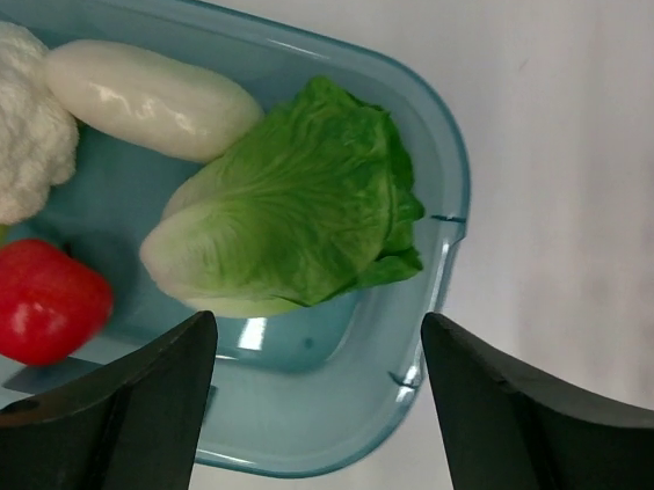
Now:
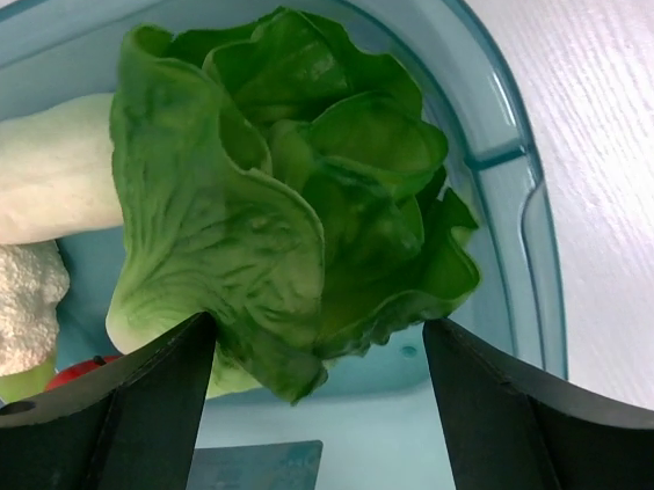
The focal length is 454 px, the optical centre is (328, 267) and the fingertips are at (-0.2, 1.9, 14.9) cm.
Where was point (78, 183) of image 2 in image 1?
[191, 116]
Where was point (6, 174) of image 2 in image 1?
[143, 81]
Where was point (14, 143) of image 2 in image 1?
[161, 68]
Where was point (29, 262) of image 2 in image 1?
[74, 143]
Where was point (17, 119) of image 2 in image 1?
[165, 56]
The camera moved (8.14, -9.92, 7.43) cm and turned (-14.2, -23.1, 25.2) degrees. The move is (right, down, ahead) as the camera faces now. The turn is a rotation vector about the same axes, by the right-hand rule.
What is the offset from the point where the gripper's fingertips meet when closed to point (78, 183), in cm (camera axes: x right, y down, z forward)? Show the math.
Match in image 1: (191, 116)
Lens distortion: small
With the camera's turn undone = (191, 116) rotated by (14.2, 23.1, -25.2) degrees = (291, 34)
Parallax in x = 291 - 78 = 213 px
Pixels from centre = 291 - 328 = -37 px
Depth = (focal length * move right - pixels from centre * move ahead) / parallax = (454 * 8.14 - (-37) * 7.43) / 213 = (3695.56 - (-274.91)) / 213 = 3970.47 / 213 = 18.6 cm
Right of the camera = (x - centre x) * depth / focal length = (78 - 328) * 18.6 / 454 = -10.2 cm
Down from the camera = (y - centre y) * depth / focal length = (183 - 267) * 18.6 / 454 = -3.4 cm
From the fingertips = (right, down, depth) - fingertips = (-10.2, -3.4, 18.6) - (-0.2, 1.9, 14.9) = (-10.0, -5.3, 3.7) cm
Between the fingers? no
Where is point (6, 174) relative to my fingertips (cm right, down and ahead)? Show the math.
Match in image 1: (143, 81)
Lens distortion: small
With the camera's turn undone = (143, 81) rotated by (14.2, 23.1, -25.2) degrees = (237, 29)
Parallax in x = 237 - 6 = 231 px
Pixels from centre = 237 - 328 = -91 px
Depth = (focal length * move right - pixels from centre * move ahead) / parallax = (454 * 8.14 - (-91) * 7.43) / 231 = (3695.56 - (-676.13)) / 231 = 4371.69 / 231 = 18.9 cm
Right of the camera ≈ -13.6 cm
Down from the camera ≈ -4.0 cm
From the fingertips = (right, down, depth) - fingertips = (-13.6, -4.0, 18.9) - (-0.2, 1.9, 14.9) = (-13.4, -5.9, 4.0) cm
Between the fingers? no
